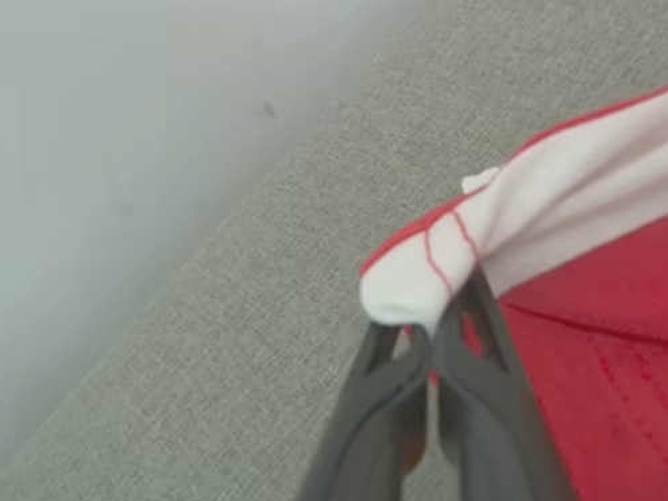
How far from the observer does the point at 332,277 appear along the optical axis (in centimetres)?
19.9

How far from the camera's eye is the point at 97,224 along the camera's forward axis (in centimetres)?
35.8

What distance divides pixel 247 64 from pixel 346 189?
0.185m

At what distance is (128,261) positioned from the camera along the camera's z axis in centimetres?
37.8

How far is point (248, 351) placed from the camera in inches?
7.80

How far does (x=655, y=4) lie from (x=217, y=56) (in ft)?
0.752

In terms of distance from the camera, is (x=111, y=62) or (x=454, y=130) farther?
(x=111, y=62)

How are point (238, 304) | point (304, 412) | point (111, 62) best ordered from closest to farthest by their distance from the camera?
point (304, 412) < point (238, 304) < point (111, 62)

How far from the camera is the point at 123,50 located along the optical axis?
1.079 feet

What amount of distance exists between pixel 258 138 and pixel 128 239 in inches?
3.70

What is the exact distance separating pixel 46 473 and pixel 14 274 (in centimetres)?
16.1

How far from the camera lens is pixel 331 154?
231mm

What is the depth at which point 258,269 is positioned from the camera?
21.5cm

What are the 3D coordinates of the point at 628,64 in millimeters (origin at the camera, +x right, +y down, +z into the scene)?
(93, -59, 196)

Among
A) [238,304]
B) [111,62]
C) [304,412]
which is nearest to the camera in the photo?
[304,412]

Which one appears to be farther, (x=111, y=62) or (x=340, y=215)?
(x=111, y=62)

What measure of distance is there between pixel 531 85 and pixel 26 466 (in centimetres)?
19.7

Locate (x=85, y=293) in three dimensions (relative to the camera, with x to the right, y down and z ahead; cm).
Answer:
(-13.0, 2.3, 36.9)

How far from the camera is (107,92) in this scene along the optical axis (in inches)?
13.07

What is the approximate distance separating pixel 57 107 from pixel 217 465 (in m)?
0.209

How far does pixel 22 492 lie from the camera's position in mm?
205

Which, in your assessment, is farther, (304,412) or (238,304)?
(238,304)

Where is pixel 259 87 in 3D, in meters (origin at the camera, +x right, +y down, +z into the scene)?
(-0.041, -0.094, 0.388)
